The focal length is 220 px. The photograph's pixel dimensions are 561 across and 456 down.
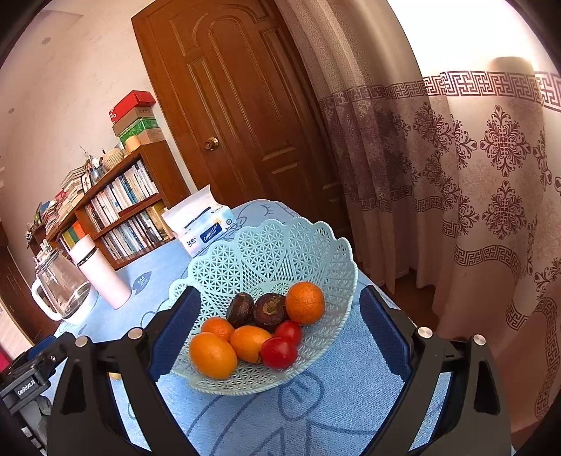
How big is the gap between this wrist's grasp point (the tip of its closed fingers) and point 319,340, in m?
0.07

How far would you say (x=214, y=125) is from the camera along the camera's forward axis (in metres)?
1.01

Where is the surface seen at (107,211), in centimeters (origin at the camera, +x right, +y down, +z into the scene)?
(-110.2, -11.9, 106.6)

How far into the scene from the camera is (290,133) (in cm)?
103.2

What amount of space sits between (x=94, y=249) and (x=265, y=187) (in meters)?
0.94

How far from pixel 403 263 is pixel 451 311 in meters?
0.42

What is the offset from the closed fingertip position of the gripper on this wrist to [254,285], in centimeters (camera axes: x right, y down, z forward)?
(-3.2, 3.6, 14.4)

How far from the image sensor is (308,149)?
1.07 metres

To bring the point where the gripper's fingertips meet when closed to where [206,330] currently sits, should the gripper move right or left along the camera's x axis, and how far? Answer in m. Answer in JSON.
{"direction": "left", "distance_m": 0.071}

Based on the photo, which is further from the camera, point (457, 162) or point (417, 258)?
point (417, 258)

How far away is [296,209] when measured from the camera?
4.007 feet

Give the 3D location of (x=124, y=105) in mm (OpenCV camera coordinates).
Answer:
(-816, -664, 783)

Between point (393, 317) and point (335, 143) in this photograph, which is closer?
point (393, 317)

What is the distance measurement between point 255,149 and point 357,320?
104.6cm

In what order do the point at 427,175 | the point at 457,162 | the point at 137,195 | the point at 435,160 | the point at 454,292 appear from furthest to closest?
1. the point at 137,195
2. the point at 427,175
3. the point at 435,160
4. the point at 454,292
5. the point at 457,162

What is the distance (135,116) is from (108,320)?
1.01 metres

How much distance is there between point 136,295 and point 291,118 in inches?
39.91

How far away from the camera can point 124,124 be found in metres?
0.84

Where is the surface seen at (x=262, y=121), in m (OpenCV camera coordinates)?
(-0.081, -0.552, 1.006)

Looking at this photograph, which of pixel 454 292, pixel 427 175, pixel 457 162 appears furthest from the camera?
pixel 427 175

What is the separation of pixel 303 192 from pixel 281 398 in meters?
1.10

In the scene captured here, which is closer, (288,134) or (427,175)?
(427,175)

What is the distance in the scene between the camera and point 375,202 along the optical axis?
750 mm

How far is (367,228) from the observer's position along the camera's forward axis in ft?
2.67

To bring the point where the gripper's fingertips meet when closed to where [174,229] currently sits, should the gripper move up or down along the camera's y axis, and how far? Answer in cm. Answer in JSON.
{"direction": "up", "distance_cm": 3.6}

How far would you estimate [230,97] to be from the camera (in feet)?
3.09

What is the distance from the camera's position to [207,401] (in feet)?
0.49
